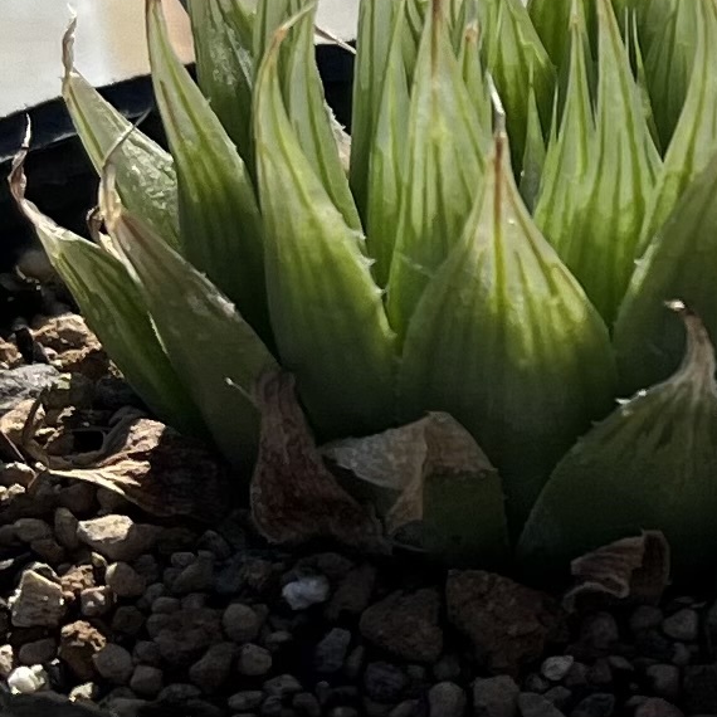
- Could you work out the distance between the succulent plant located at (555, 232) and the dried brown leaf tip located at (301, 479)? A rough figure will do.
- 0.02m.
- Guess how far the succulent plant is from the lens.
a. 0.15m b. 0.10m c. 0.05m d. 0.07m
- a. 0.15m
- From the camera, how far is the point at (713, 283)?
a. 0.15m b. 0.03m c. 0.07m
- a. 0.15m
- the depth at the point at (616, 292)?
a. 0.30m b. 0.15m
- b. 0.15m
